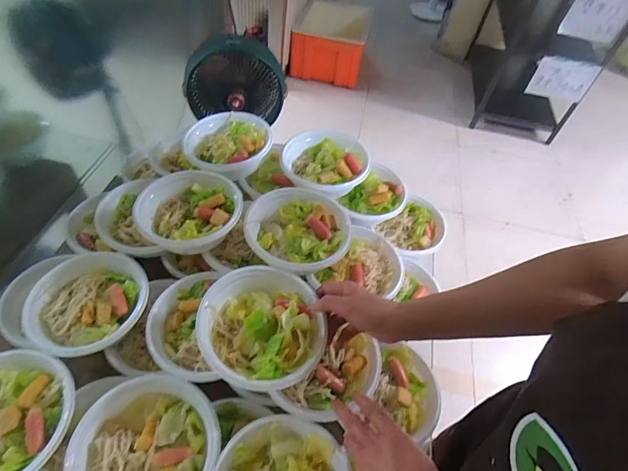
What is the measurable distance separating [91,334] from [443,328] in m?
0.472

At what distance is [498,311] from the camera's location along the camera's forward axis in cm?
43.8

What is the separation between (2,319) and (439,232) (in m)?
0.811

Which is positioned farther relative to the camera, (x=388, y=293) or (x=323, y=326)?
(x=388, y=293)

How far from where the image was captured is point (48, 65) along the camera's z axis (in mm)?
915

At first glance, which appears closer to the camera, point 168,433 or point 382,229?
point 168,433

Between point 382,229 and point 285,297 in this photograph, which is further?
point 382,229

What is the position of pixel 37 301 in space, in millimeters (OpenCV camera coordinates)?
(-412, 99, 557)

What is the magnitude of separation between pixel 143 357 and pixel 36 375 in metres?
0.137

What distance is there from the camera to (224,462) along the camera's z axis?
45.6 centimetres

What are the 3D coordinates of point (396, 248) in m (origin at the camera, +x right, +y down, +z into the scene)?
(0.164, 0.025, 0.776)

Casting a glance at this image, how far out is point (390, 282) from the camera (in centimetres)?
65.8

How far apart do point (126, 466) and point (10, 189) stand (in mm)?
663

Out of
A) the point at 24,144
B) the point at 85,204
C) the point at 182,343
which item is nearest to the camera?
the point at 182,343

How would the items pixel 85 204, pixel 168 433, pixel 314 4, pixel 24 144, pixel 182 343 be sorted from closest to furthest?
pixel 168 433 → pixel 182 343 → pixel 85 204 → pixel 24 144 → pixel 314 4

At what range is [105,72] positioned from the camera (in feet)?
3.386

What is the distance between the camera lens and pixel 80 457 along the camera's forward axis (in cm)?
43.8

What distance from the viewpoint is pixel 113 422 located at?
47.0 cm

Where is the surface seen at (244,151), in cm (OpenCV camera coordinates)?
(-13.0, -15.6, 70.7)

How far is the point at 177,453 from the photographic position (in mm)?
455

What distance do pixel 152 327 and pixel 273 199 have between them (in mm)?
272

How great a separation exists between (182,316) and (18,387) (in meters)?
0.214

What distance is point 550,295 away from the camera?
0.410m
